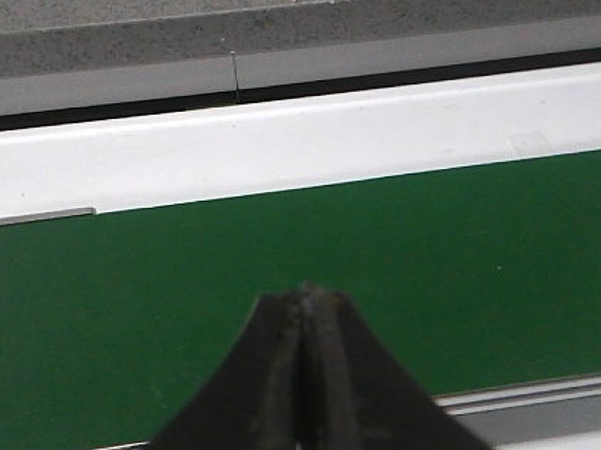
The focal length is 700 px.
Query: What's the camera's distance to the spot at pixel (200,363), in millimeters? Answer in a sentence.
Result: It's 369 mm away.
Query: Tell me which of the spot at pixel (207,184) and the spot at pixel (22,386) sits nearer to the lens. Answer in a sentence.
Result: The spot at pixel (22,386) is nearer.
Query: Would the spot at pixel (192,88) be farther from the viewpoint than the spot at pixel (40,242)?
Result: Yes.
